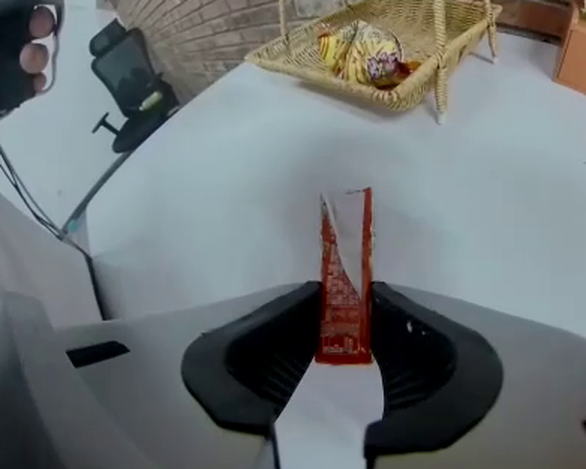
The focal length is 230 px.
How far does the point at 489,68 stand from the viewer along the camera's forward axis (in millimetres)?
146

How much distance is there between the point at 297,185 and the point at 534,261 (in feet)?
0.558

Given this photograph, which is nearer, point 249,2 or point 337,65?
point 337,65

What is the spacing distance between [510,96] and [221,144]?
31.5 centimetres

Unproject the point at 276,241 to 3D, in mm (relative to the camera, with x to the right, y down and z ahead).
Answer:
(-11, 5, 164)

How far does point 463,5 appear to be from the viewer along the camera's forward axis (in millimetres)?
135

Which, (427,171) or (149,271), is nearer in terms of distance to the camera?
(427,171)

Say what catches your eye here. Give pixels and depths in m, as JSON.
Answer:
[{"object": "slim red sachet", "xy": [346, 265], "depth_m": 0.112}]

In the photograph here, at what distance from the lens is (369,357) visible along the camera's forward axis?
4.12 inches

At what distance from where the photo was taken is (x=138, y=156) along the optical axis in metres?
0.335

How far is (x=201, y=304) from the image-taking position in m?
0.167

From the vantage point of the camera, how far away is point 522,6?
10.5 centimetres

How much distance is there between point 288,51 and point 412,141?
0.694ft

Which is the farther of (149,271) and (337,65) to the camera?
(149,271)

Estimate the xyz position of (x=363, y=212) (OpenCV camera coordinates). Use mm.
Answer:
(35, -10, 110)

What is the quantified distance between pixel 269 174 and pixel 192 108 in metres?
0.261

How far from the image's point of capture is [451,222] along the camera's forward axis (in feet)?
0.386

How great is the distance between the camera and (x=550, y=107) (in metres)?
0.101
